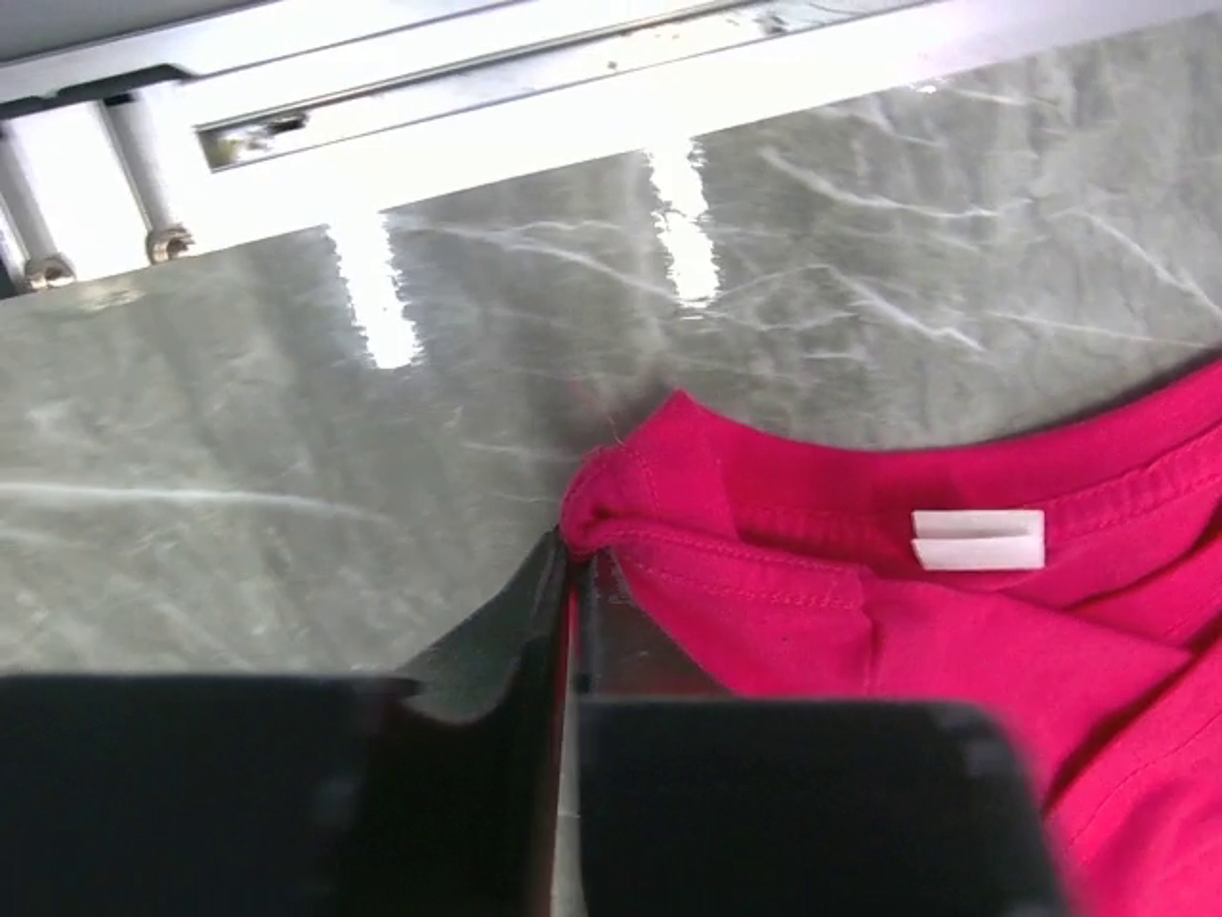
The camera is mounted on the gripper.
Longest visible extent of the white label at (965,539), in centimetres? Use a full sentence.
Based on the photo, the length of the white label at (965,539) is estimated at 3cm.
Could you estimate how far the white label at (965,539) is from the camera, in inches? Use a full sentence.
In camera coordinates, the white label at (965,539) has a depth of 7in.
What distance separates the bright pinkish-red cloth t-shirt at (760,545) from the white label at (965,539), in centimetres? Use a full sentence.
distance from the bright pinkish-red cloth t-shirt at (760,545) to the white label at (965,539) is roughly 5cm
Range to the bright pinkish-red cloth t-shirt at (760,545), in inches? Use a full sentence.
The z-distance from the camera to the bright pinkish-red cloth t-shirt at (760,545) is 7in.
